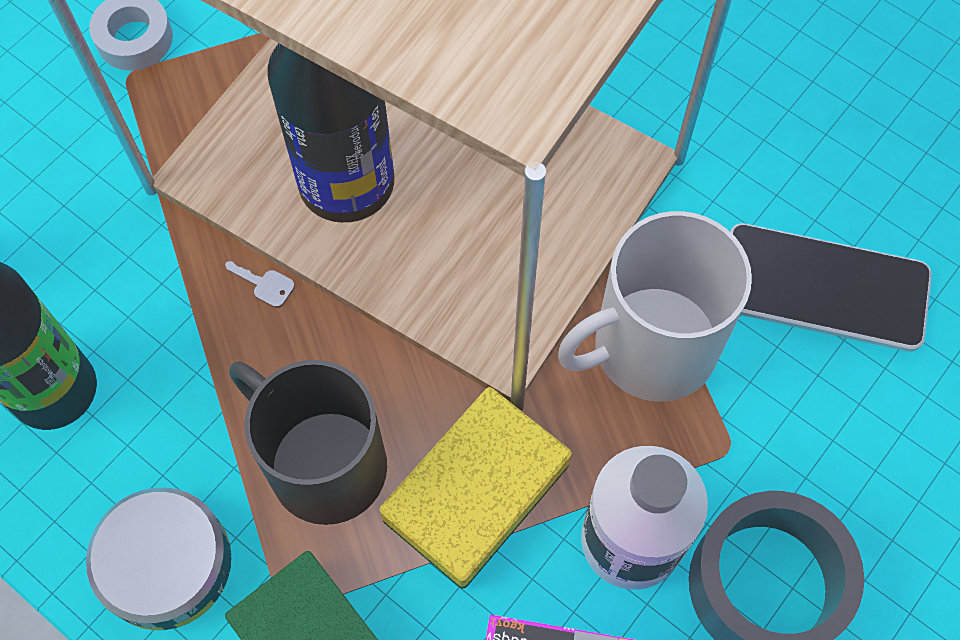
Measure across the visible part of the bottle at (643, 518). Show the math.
Real size ≈ 6.3 cm
Endpoints: (592, 492), (692, 543)
Apparent size = sqrt((692 - 592)^2 + (543 - 492)^2) = 112 px
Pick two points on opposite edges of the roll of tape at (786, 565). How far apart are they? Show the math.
Real size ≈ 10.2 cm
Endpoints: (690, 565), (862, 565)
Apparent size = 862 - 690 = 172 px
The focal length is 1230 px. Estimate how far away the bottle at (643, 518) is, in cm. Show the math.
Distance from the camera = focal length * real size / apparent size = 1230 * 6.3 / 112 = 69.2 cm
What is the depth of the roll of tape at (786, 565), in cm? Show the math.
Distance from the camera = focal length * real size / apparent size = 1230 * 10.2 / 172 = 72.9 cm
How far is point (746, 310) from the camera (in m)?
0.855
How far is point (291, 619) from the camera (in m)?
0.739
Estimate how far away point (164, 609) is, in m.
0.748
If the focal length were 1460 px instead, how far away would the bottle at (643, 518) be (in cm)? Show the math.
Distance from the camera = focal length * real size / apparent size = 1460 * 6.3 / 112 = 82.1 cm
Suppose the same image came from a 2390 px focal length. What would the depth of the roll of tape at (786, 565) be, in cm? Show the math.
Distance from the camera = focal length * real size / apparent size = 2390 * 10.2 / 172 = 141.7 cm
